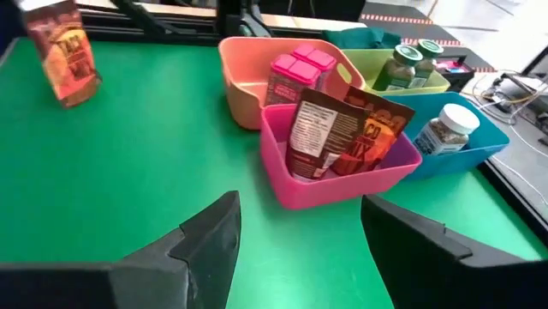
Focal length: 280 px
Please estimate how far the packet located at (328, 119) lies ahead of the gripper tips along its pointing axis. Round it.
0.21 m
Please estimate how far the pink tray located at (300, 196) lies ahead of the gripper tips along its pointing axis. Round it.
0.17 m
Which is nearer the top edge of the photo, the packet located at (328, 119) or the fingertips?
the packet located at (328, 119)
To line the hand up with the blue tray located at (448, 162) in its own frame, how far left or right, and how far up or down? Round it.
0.23 m right, 0.09 m down
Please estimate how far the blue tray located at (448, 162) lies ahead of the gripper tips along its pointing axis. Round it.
0.27 m
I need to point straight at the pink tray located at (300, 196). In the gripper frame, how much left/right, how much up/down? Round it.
0.01 m right, 0.09 m down
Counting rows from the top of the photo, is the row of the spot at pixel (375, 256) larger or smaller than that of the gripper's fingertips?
larger
